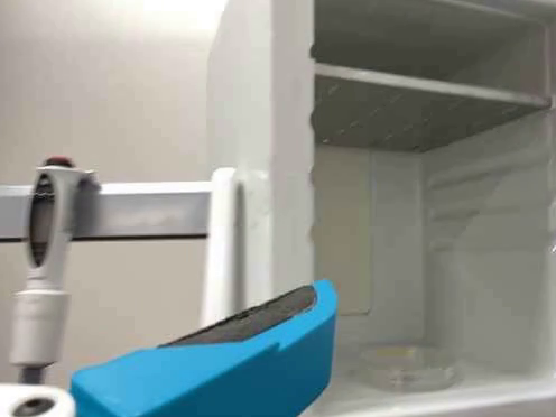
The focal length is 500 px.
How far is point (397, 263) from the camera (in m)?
0.66
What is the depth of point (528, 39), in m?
0.51
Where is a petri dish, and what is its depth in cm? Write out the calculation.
Position in the image: (391, 367)
Opposite edges: (359, 368), (455, 368)
Apparent size = 455 − 359 = 96 px
Physical size ≈ 9.4 cm
Depth = focal length × physical size ÷ apparent size = 500 × 9.4 ÷ 96 = 49.0 cm
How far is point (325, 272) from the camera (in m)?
0.63
